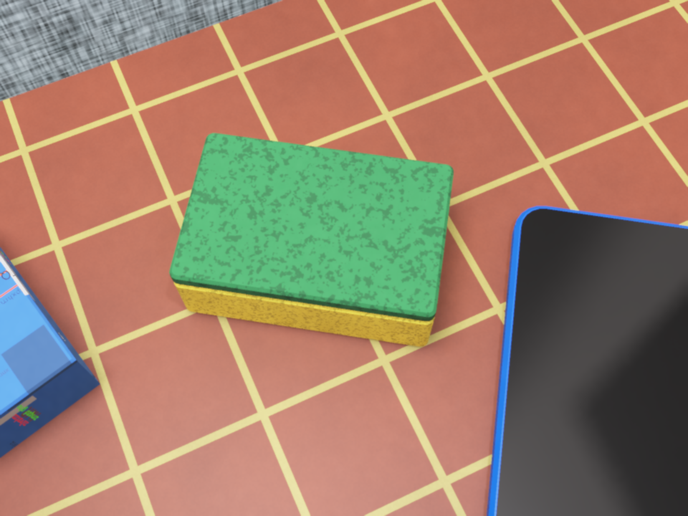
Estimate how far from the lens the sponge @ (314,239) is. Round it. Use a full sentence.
The sponge @ (314,239) sits 10 inches from the camera.
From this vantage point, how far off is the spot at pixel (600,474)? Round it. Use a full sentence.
The camera sees the spot at pixel (600,474) at a depth of 10 inches.
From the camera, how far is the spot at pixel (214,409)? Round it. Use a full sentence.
The distance between the lens and the spot at pixel (214,409) is 11 inches.
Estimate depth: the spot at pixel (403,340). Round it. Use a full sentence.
The spot at pixel (403,340) has a depth from the camera of 11 inches.
